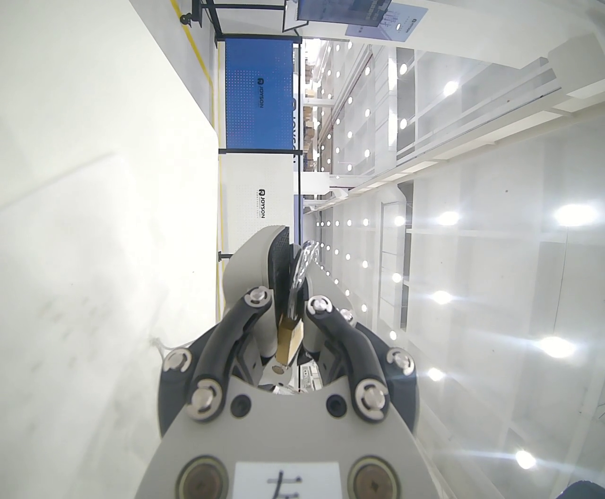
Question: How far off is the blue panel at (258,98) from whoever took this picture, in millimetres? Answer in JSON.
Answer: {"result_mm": 2681}

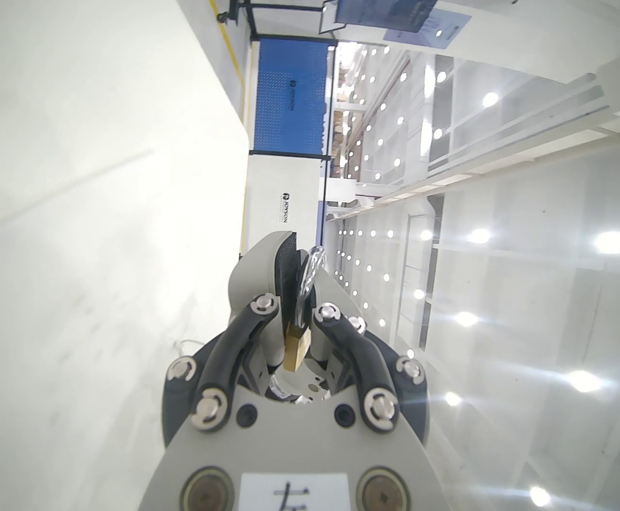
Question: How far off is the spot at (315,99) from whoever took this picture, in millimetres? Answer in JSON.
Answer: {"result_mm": 2717}

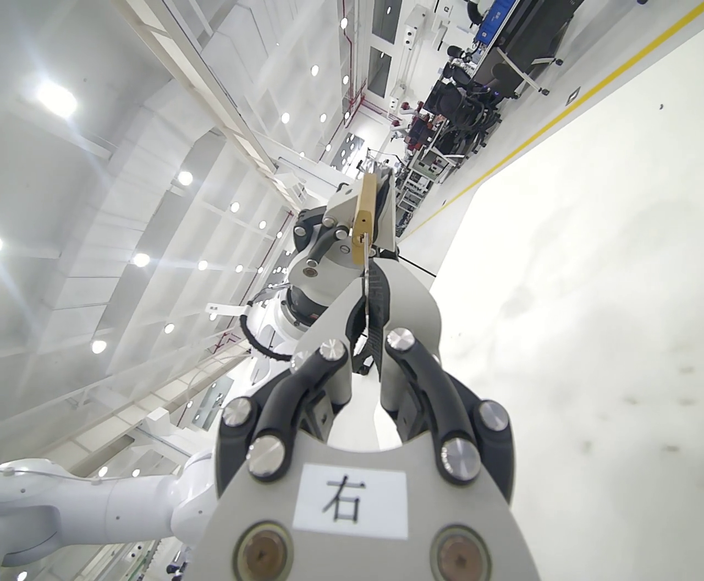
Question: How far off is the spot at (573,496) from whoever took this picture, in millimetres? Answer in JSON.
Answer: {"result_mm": 144}

